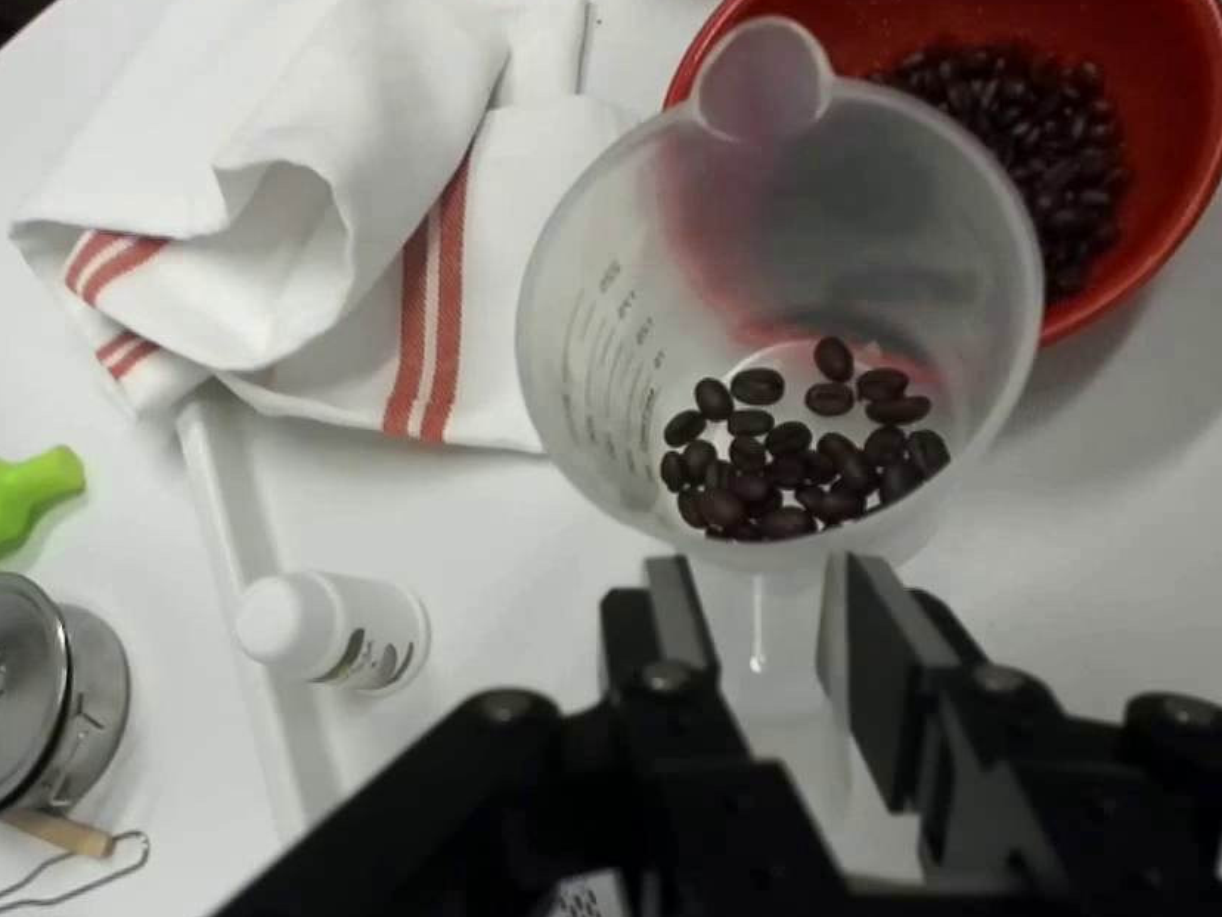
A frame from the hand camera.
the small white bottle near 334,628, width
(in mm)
Roughly 38 millimeters.
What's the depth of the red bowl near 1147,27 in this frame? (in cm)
Its depth is about 32.3 centimeters.
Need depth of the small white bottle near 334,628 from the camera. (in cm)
36.4 centimeters.
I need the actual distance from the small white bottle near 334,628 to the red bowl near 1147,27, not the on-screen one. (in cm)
31.4 centimeters
